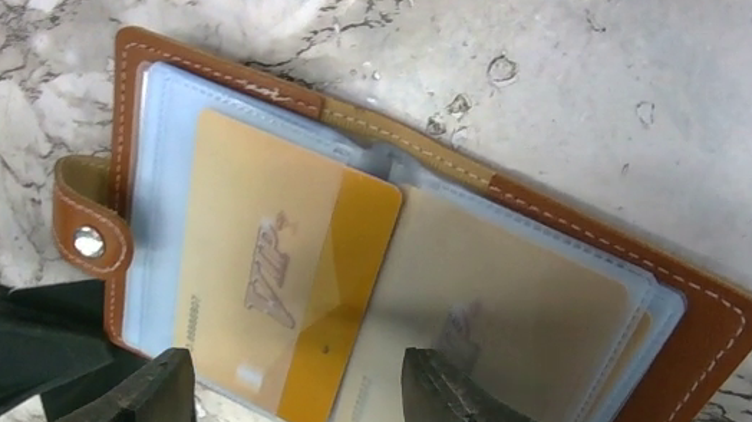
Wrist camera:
Am I, at my fingertips, closer than 8 inches to the card holder at (722,323)?
[A] Yes
[B] No
[A] Yes

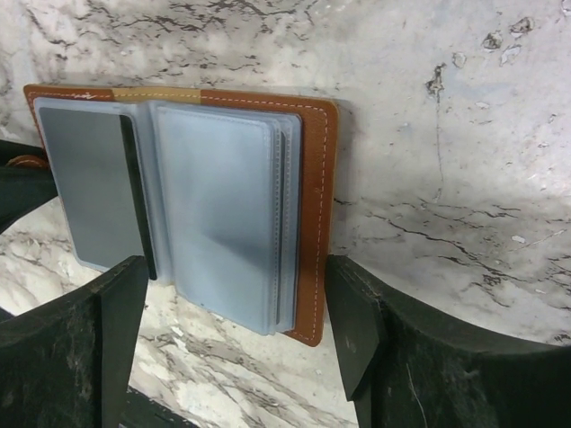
Am I, at my fingertips, closer than 0.8 inches to the wallet at (193,167)?
[A] Yes
[B] No
[B] No

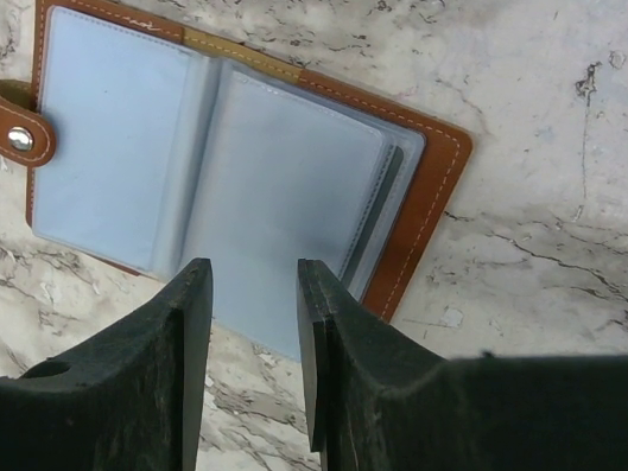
Am I, at my fingertips, closer than 1 inch to the wallet at (200,151)?
[A] No
[B] Yes
[A] No

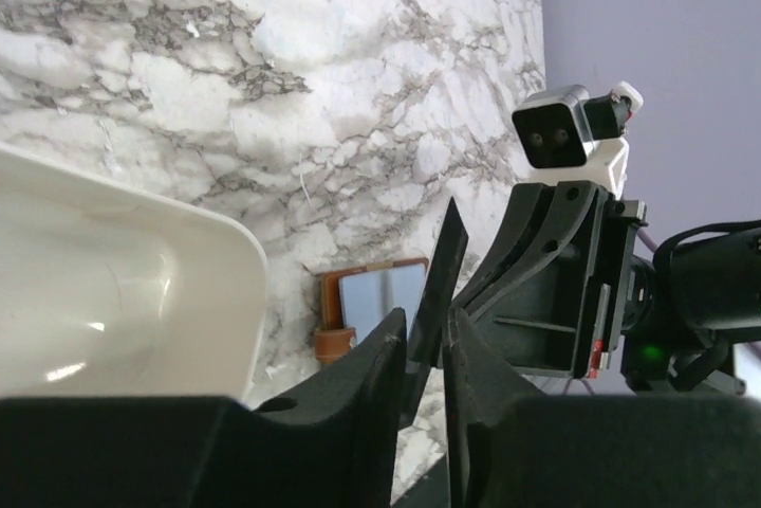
Am I, at my fingertips, closer than 4 inches to the white tray at (133,279)?
[A] No
[B] Yes
[A] No

